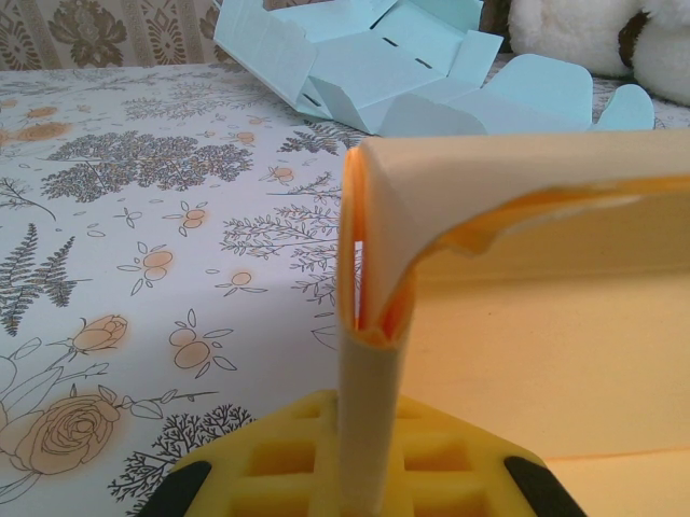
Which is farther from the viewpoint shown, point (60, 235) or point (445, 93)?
point (445, 93)

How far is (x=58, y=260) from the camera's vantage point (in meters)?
0.193

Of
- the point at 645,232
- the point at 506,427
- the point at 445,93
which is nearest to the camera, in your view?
the point at 645,232

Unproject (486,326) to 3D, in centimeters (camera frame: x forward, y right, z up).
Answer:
(9.3, 3.1, -1.5)

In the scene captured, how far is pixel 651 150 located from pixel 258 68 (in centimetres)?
28.1

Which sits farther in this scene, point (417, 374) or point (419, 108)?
point (419, 108)

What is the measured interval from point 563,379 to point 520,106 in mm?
304

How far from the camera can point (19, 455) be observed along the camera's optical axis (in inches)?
5.00

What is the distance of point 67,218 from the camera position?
217 mm

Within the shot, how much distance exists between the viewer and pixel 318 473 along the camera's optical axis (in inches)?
2.38

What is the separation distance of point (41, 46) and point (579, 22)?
51.2 cm

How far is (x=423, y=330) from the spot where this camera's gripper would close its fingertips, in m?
0.024

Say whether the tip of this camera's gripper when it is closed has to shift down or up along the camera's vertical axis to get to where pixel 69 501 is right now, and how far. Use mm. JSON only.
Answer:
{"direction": "down", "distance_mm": 34}

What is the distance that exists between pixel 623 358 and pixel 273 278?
0.133 metres

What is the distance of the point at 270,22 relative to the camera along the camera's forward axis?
11.01 inches

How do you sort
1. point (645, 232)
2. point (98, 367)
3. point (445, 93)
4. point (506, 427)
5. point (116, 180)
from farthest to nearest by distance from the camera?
point (445, 93)
point (116, 180)
point (98, 367)
point (506, 427)
point (645, 232)

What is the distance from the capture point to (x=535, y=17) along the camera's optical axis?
38.0cm

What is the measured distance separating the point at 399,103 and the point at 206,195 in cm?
13.3

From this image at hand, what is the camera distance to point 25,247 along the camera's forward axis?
0.200m

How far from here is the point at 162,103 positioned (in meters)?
0.336

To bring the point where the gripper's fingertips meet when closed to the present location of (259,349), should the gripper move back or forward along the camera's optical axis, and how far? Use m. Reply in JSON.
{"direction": "forward", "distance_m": 0.065}

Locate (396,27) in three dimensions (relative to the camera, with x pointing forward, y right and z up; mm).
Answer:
(424, 48, 235)

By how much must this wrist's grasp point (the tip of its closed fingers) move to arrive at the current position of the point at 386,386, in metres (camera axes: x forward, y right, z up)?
(-0.046, 0.002, 0.020)

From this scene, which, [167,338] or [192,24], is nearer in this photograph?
[167,338]

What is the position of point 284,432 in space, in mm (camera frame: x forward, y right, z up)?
(72, -11, -30)

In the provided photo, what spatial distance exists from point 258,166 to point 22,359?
15.8cm

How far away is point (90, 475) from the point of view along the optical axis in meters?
0.123
